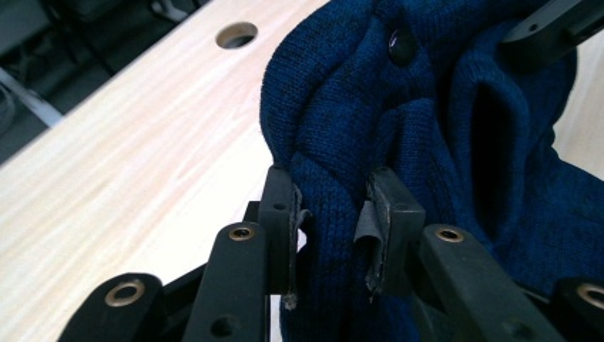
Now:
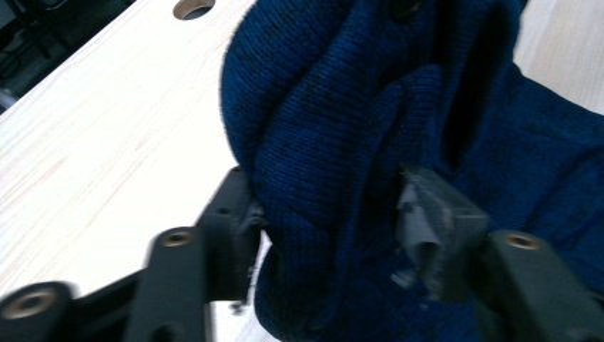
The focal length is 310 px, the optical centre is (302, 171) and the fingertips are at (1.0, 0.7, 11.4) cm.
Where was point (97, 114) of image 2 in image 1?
[141, 138]
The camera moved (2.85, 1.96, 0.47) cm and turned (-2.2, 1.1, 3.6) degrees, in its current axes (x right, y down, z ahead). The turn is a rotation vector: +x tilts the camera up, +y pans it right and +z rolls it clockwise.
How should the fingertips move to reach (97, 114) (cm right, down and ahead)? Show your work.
Same point in image 1: (141, 138)
Lens distortion: small
Without the rotation = (141, 138) rotated by (2.2, -1.1, -3.6) degrees = (130, 136)
Shift in x = 130 - 97 = 33 px
Pixels from centre = 130 - 302 = -172 px
Depth = (focal length * move right - pixels from centre * move ahead) / shift = (310 * 2.85 - (-172) * 0.47) / 33 = (883.5 - (-80.84)) / 33 = 964.34 / 33 = 29.2 cm
Right of the camera: about -19.5 cm
Down from the camera: about -5.4 cm
From the fingertips = (right, down, depth) - fingertips = (-19.5, -5.4, 29.2) - (1.0, 0.7, 11.4) = (-20.5, -6.1, 17.8) cm
Between the fingers? no
